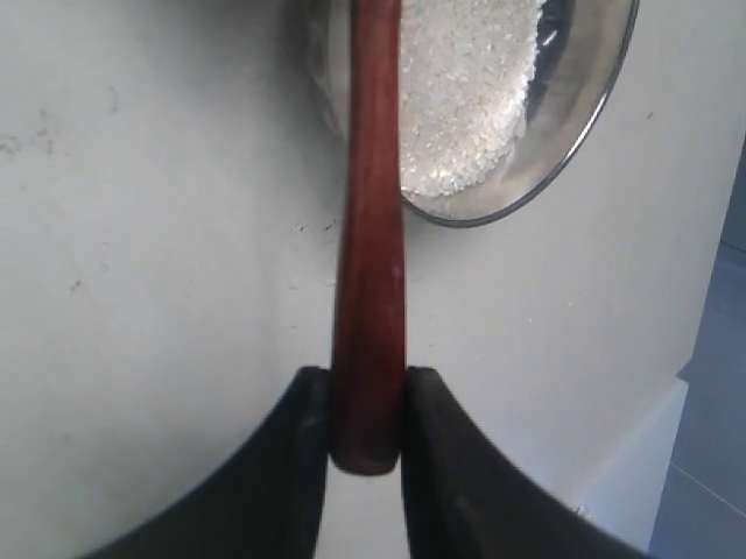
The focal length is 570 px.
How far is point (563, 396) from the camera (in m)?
0.526
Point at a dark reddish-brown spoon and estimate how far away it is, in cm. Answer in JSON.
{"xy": [368, 360], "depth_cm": 10.5}
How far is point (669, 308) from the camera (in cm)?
61.3
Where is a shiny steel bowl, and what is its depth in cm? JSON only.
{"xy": [584, 34], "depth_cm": 23.6}
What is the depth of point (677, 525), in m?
1.587
